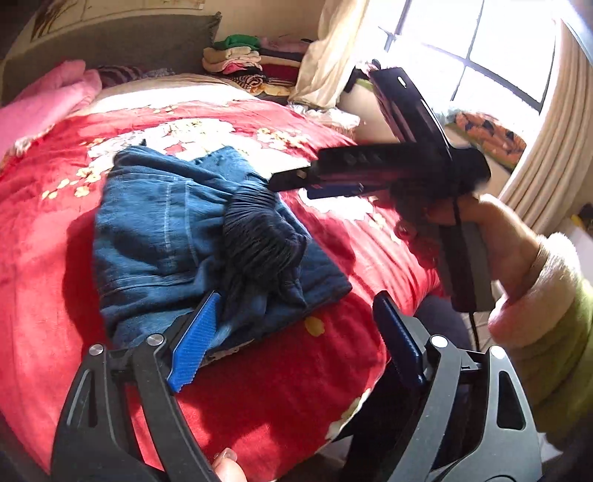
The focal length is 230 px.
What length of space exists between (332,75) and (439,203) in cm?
181.6

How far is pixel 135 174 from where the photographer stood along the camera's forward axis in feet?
0.507

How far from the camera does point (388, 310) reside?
0.311ft

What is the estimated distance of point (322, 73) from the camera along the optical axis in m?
1.448

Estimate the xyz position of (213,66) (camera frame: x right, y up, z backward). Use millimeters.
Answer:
(-655, 1354, -1358)

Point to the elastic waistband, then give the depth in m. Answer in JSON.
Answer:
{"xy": [259, 237], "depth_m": 0.155}

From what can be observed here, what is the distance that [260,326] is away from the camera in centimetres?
14.0

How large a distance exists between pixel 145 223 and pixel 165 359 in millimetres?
103

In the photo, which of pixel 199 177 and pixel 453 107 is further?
pixel 453 107

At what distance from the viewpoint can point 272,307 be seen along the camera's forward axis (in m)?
0.151

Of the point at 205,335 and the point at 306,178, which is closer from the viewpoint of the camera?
the point at 205,335

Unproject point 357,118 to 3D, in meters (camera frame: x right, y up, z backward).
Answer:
(0.441, 0.851, -1.446)

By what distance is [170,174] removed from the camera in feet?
0.569

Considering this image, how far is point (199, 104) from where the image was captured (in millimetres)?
540

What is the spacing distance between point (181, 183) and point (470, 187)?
0.703 ft

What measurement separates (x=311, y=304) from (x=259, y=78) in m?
1.752

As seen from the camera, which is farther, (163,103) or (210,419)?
(163,103)

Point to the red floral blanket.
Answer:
(44, 259)

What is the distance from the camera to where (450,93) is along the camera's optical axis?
150.0 cm
